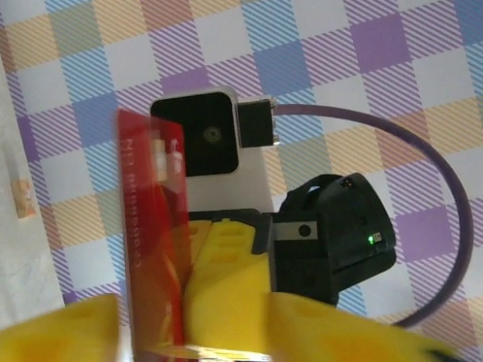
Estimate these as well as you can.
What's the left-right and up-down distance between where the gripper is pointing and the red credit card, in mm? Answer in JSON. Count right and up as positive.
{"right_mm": -10, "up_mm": 38}

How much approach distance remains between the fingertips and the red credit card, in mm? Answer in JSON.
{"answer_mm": 17}

